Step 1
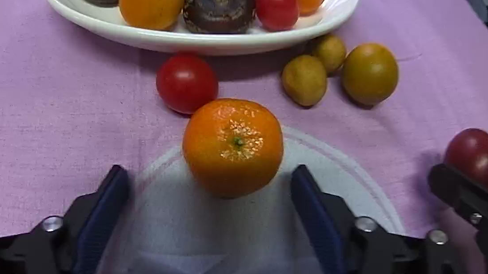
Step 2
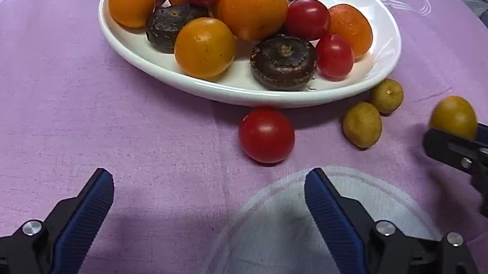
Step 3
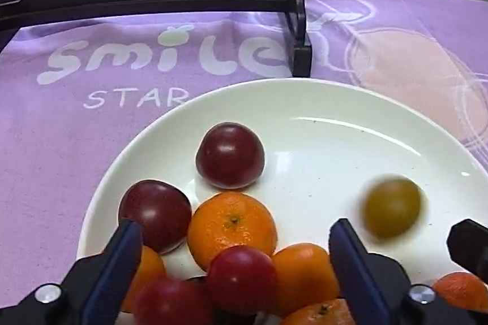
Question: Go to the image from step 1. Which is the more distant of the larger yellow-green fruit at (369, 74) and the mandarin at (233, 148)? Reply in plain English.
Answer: Measured from the camera, the farther of the larger yellow-green fruit at (369, 74) and the mandarin at (233, 148) is the larger yellow-green fruit.

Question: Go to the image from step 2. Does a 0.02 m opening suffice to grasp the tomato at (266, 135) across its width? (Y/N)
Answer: N.

